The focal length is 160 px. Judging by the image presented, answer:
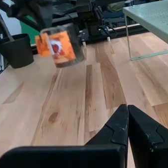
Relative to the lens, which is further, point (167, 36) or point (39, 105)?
point (39, 105)

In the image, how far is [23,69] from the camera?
2.070 feet

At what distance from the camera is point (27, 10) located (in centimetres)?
41.8

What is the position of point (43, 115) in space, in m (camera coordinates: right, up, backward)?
(-0.083, -0.067, -0.364)

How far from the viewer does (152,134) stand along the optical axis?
0.062 metres

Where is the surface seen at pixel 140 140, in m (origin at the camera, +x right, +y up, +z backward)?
(0.026, -0.026, -0.070)

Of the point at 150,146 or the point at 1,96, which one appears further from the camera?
the point at 1,96

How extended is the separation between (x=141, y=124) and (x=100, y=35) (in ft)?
2.205

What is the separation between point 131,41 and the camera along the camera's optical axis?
621 mm

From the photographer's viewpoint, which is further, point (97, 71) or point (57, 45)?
point (97, 71)

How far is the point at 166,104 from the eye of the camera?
0.287m

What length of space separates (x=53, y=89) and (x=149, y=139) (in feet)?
1.315

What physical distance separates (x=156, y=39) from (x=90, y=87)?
0.354 metres

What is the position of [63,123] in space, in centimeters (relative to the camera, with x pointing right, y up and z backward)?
(-3.7, -7.6, -32.6)

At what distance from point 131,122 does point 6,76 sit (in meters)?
0.608

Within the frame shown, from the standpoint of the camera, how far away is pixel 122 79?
0.402 m

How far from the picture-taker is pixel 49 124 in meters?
0.333

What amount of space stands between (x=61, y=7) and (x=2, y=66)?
2.494ft

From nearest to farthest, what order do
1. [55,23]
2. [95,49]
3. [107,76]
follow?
[107,76], [95,49], [55,23]

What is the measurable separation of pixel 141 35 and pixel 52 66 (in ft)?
1.259

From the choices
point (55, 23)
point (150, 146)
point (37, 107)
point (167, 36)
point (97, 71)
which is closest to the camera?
point (150, 146)

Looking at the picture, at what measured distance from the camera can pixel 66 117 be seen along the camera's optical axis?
1.112 feet

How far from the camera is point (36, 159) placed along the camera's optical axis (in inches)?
1.49
